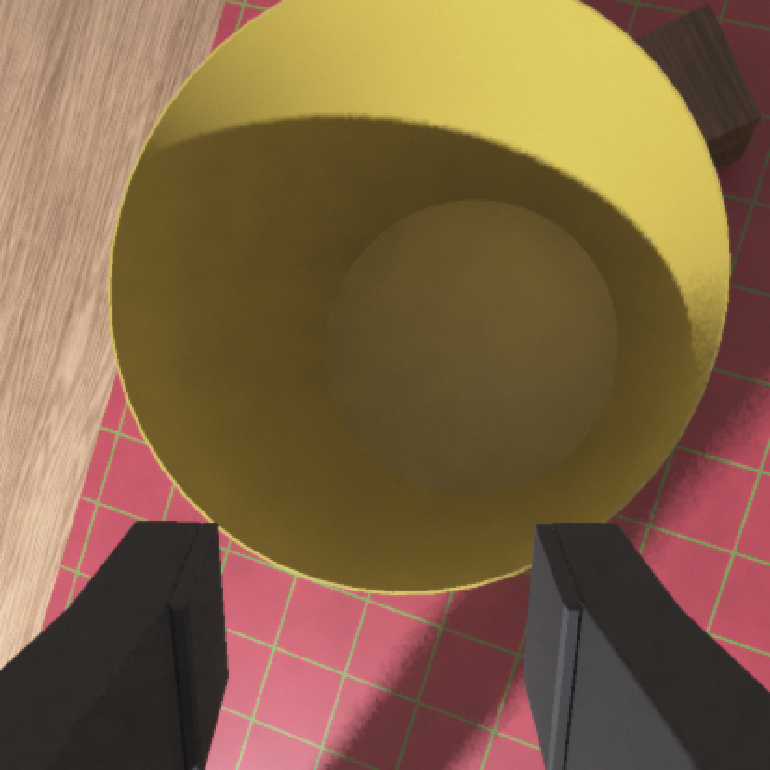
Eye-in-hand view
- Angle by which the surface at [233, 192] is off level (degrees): 86°
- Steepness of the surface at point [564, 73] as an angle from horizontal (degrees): 86°
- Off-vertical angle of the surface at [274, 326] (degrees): 15°
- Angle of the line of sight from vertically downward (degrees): 14°
